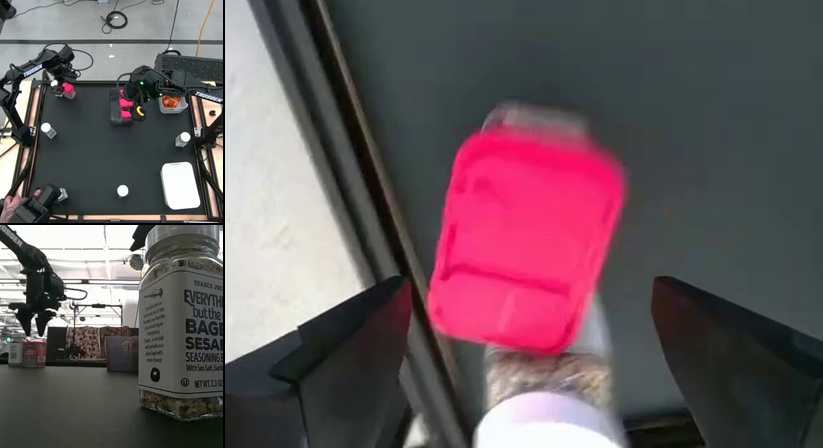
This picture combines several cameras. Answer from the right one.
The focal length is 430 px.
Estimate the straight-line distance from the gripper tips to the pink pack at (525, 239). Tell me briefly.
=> 0.6 in away.
